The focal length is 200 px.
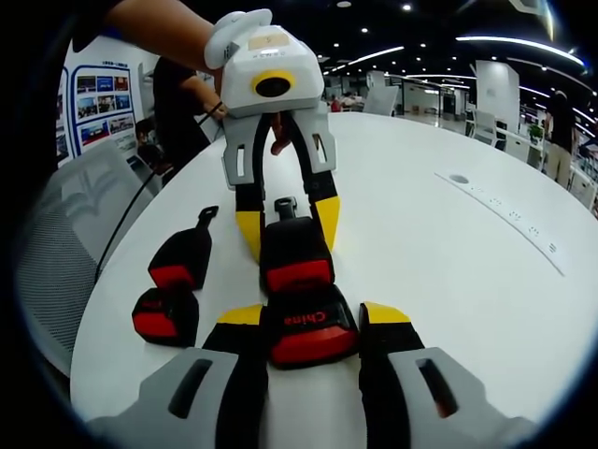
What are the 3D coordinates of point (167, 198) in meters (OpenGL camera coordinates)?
(-0.294, 0.047, -0.348)

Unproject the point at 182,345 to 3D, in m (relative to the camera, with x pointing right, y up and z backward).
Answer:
(-0.084, -0.086, -0.096)

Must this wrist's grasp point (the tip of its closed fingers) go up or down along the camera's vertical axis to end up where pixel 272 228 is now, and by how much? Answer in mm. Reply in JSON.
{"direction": "up", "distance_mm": 55}

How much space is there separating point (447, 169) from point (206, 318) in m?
0.433

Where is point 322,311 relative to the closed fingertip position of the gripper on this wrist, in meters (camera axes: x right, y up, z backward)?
(0.006, 0.012, 0.025)

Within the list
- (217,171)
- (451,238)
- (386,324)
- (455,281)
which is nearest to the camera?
(386,324)

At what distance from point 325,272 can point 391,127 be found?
745 mm

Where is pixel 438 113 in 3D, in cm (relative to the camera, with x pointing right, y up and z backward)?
(409.5, 327.4, -437.3)

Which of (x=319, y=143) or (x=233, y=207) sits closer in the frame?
(x=319, y=143)

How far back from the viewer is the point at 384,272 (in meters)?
0.145

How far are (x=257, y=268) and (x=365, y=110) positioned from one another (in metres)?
1.685

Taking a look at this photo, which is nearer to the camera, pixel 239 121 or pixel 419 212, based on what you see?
pixel 239 121

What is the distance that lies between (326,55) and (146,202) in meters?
6.415

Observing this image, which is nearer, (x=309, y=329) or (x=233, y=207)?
(x=309, y=329)

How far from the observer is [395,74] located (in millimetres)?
4460

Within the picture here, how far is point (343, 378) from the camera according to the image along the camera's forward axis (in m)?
0.083

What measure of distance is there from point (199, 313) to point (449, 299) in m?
0.193

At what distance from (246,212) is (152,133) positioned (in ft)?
4.487

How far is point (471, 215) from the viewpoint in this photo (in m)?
0.187

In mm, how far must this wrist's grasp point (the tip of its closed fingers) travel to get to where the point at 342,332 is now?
40

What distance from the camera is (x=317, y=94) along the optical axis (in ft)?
0.370

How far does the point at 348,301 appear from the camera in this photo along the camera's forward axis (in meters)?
0.129

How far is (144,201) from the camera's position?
1.121 ft

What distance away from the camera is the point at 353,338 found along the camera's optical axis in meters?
0.089

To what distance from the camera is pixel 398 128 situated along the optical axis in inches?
25.27

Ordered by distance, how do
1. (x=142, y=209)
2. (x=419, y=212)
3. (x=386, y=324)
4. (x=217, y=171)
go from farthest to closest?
1. (x=217, y=171)
2. (x=142, y=209)
3. (x=419, y=212)
4. (x=386, y=324)

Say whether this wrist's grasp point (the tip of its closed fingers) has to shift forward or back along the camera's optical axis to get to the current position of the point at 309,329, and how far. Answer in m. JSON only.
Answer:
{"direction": "back", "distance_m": 0.035}
